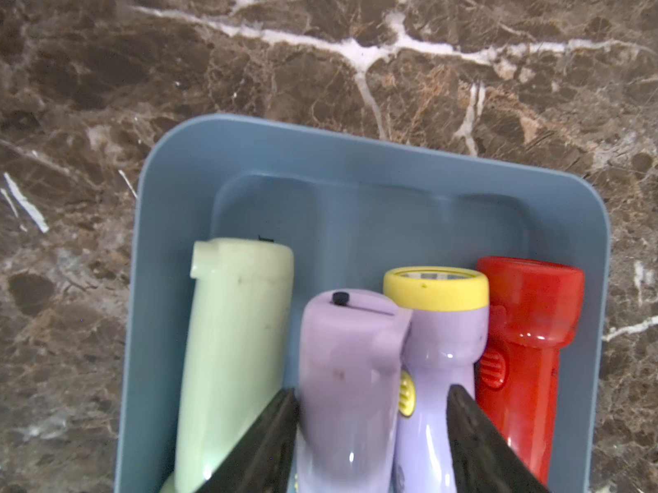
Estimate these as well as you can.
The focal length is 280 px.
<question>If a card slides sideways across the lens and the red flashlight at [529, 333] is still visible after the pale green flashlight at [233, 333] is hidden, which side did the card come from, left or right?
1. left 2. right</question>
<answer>1</answer>
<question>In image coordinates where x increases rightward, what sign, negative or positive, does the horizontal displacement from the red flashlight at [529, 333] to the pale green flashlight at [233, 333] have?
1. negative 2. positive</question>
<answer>1</answer>
